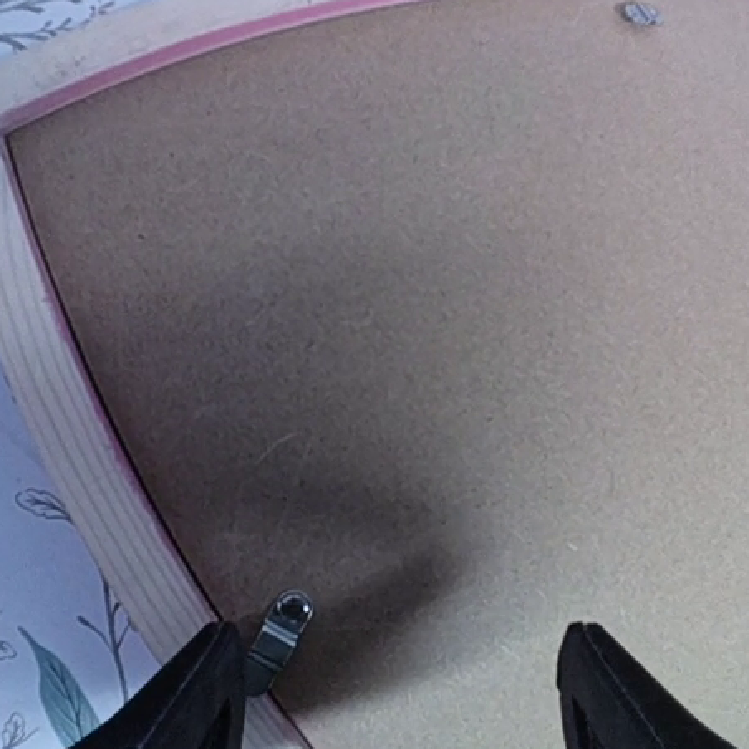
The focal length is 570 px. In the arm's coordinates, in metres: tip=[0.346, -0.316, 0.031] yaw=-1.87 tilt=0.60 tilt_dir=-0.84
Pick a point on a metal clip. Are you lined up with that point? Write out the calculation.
Metal clip: pixel (290, 615)
Going straight down, the gripper lands at: (368, 612)
Error right in the picture ≈ -0.017 m
Error up in the picture ≈ 0.001 m
Picture right, in the arm's axes = (cos(yaw), sin(yaw)) = (cos(-1.87), sin(-1.87)) = (-0.295, -0.956)
Picture up, in the arm's axes = (-sin(yaw), cos(yaw)) = (0.956, -0.295)
Move = error right · picture right + error up · picture up = -0.017 · (-0.295, -0.956) + 0.001 · (0.956, -0.295) = (0.006, 0.016) m
Target = tip + move = (0.346, -0.316) + (0.006, 0.016) = (0.352, -0.300) m
Length of the move = √(0.006² + 0.016²) = 0.017 m
Lined up (within 0.02 m)? 0.017 < 0.02, so yes
